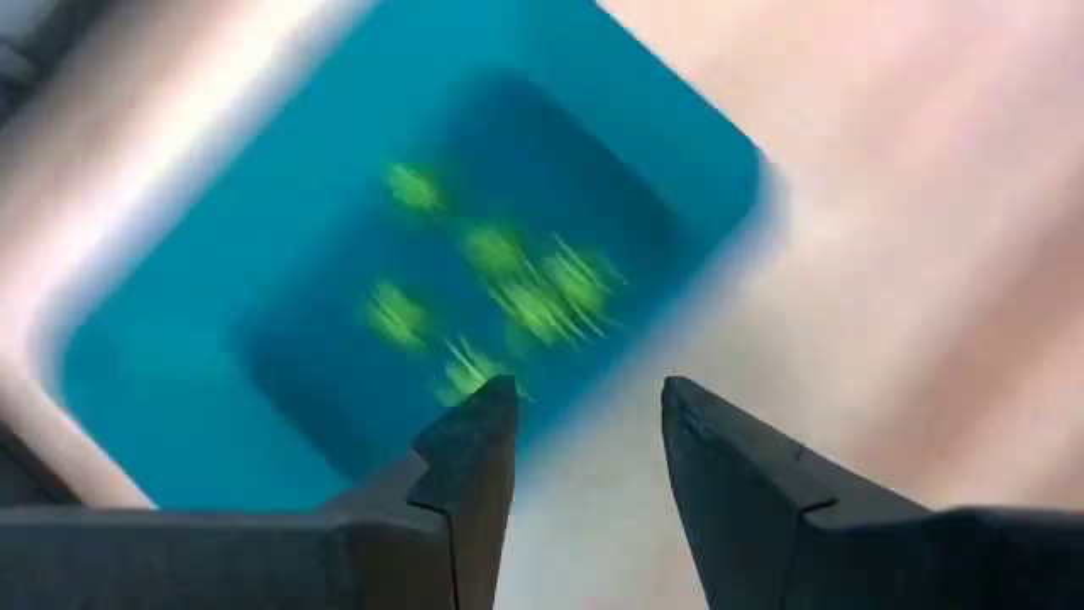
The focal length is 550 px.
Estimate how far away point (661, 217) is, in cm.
21.0
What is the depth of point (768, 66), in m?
0.209
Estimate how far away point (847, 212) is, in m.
0.205
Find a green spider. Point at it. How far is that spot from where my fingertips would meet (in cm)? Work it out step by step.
Where the fingertips would meet: at (596, 405), depth ≈ 11.0 cm
Green spider: at (400, 321), depth ≈ 21.6 cm
Forward = object depth − fingertip depth = 21.6 − 11.0 = 10.6 cm
Right of the fingertips ≈ -6.7 cm
Down from the fingertips ≈ -1.5 cm
Total distance = √(forward² + right² + down²) = √(10.6² + (-6.7)² + (-1.5)²) = 12.6 cm
